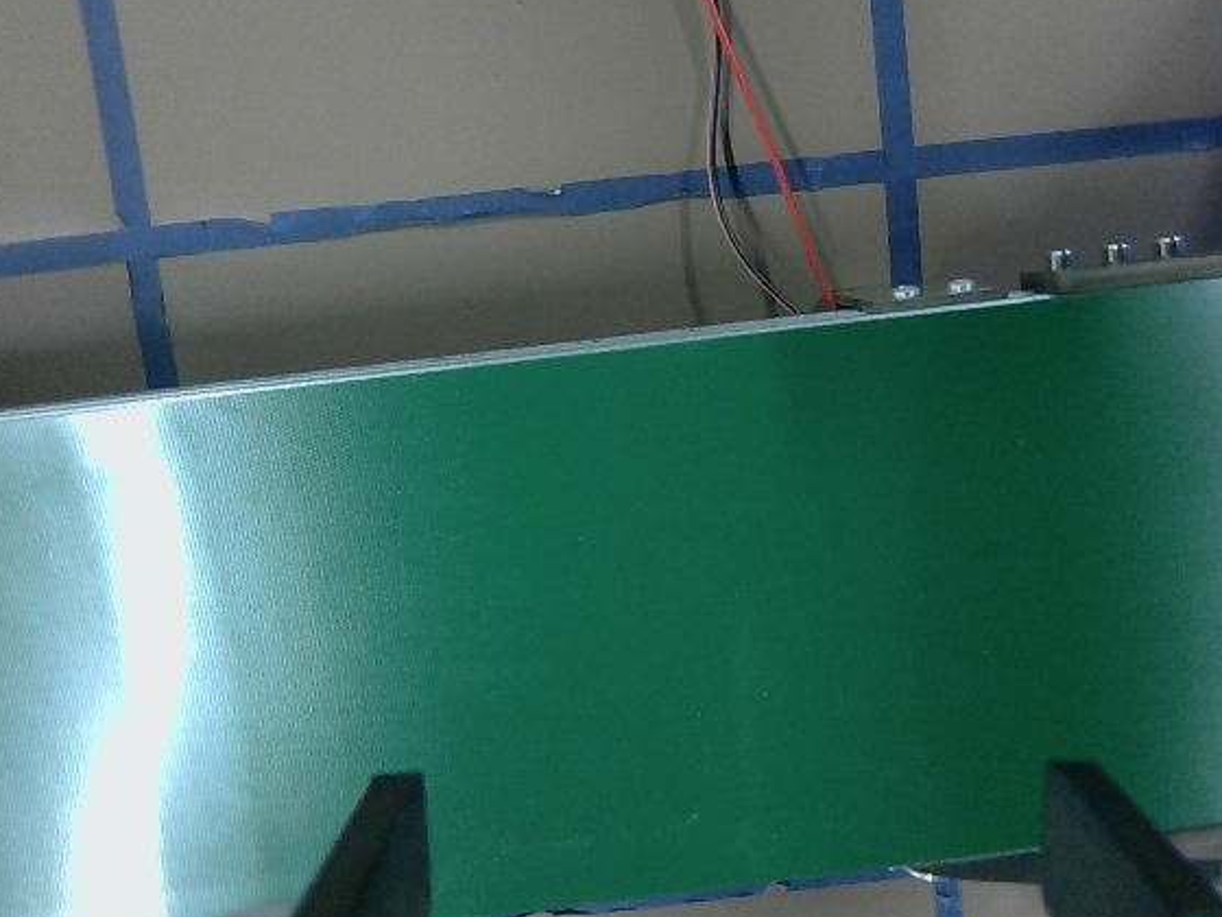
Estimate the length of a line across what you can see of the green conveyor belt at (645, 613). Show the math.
Physical size ≈ 14.9 cm
Edges: (615, 343), (678, 894)
Size in the image = √((678 - 615)² + (894 - 343)²) = 555 px
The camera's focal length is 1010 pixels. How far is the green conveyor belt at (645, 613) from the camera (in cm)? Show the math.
Distance = focal length × physical size / size in the image = 1010 × 14.9 / 555 = 27.1 cm
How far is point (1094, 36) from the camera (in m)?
0.309
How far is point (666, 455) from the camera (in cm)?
25.3
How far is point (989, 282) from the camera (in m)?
0.320
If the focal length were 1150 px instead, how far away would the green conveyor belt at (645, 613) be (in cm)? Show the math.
Distance = focal length × physical size / size in the image = 1150 × 14.9 / 555 = 30.9 cm
